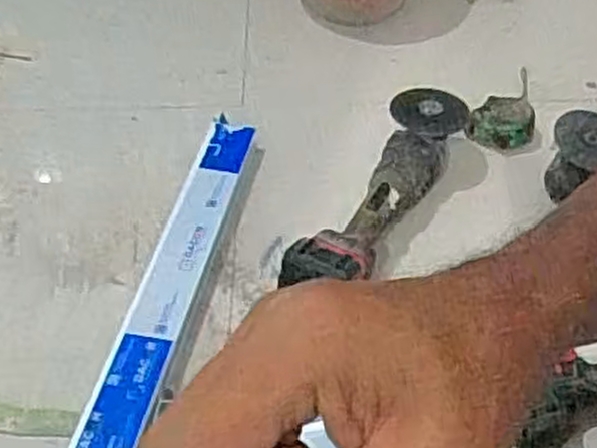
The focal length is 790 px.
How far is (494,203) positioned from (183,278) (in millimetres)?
408

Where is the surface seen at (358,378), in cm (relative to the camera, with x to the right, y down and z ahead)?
(1.7, 4.4, 22.9)

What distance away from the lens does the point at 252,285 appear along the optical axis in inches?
36.06

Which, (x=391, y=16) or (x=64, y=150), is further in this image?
(x=391, y=16)

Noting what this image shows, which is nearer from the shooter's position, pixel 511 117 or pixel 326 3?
pixel 511 117

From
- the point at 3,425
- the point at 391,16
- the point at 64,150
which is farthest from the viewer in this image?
the point at 391,16

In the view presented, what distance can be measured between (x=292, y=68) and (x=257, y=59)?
57 mm

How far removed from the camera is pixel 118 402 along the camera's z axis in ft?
2.581

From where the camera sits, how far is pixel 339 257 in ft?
2.599

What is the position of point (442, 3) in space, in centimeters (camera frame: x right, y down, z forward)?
(22.7, -34.8, 121.5)

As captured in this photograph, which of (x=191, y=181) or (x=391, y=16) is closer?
(x=191, y=181)

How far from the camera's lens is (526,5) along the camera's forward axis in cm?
122.5

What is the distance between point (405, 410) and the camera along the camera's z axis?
0.228 metres

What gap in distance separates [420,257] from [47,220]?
1.496 feet

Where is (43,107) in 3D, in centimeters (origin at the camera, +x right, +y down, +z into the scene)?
(-35.4, -16.3, 112.7)

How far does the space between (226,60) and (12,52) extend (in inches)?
12.29

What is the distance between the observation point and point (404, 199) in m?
0.948

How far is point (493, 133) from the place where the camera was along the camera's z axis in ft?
3.357

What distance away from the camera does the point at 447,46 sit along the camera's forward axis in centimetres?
124.0

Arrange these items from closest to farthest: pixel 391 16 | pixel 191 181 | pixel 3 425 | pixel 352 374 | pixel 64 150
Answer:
pixel 352 374, pixel 3 425, pixel 191 181, pixel 64 150, pixel 391 16

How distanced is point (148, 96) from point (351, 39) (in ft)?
1.072

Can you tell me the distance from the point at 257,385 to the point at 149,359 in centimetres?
61.8

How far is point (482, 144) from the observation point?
3.367 ft
